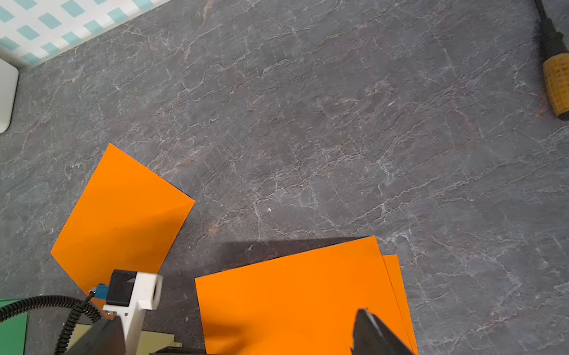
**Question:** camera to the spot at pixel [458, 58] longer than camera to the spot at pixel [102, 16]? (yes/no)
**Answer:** No.

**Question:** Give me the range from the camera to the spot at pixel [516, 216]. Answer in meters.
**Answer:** 0.312

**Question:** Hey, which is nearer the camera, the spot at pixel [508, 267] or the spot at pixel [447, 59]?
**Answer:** spot at pixel [508, 267]

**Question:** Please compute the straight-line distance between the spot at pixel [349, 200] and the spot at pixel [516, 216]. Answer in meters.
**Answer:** 0.140

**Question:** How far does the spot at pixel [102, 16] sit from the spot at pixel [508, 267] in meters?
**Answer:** 0.689

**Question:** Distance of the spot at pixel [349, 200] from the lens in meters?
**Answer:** 0.345

